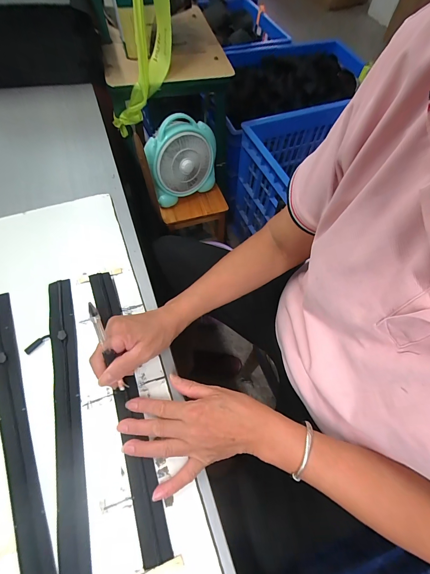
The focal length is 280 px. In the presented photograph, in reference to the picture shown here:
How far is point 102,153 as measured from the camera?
0.584 meters

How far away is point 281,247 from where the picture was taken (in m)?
0.411

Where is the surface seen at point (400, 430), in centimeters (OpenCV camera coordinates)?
(16.1, 12.4, 24.2)

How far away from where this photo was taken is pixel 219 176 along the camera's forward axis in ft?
3.796

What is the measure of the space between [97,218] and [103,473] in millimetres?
413

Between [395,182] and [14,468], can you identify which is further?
[14,468]

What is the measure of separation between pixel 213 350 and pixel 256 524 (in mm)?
703

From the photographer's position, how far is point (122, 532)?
0.295 metres

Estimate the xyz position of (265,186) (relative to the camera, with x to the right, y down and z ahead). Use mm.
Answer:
(168, -333, 922)

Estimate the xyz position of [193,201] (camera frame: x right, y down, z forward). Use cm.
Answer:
(-7.2, -28.7, 93.8)

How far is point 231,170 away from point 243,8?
3.653 ft

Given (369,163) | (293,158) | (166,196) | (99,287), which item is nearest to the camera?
(369,163)

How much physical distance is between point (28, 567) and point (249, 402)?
0.894ft

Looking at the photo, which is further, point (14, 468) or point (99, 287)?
point (99, 287)

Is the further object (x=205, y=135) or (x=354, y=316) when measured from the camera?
(x=205, y=135)

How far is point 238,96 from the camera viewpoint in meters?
1.185

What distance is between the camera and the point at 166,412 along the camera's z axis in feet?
1.091

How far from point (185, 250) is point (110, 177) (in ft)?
0.674

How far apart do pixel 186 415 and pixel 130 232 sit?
315 millimetres

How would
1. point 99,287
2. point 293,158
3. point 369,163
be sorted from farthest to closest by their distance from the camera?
point 293,158
point 99,287
point 369,163

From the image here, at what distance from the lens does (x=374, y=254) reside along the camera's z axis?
236mm

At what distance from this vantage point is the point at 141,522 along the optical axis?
0.300 meters

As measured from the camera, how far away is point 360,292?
0.258 metres
